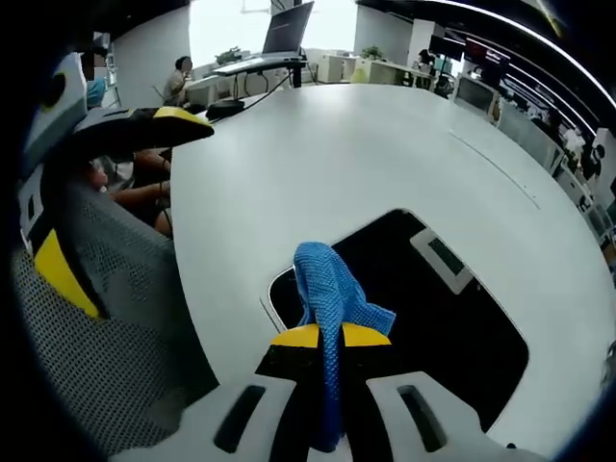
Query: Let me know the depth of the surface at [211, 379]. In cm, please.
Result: 10.7 centimeters
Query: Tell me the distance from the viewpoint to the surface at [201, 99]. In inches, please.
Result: 59.1 inches
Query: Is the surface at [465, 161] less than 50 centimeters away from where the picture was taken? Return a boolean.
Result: true
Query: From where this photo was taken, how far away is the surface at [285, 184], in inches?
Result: 8.7 inches
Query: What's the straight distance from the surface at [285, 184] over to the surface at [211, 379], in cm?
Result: 20.5 centimeters
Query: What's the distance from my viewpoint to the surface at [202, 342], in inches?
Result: 4.6 inches
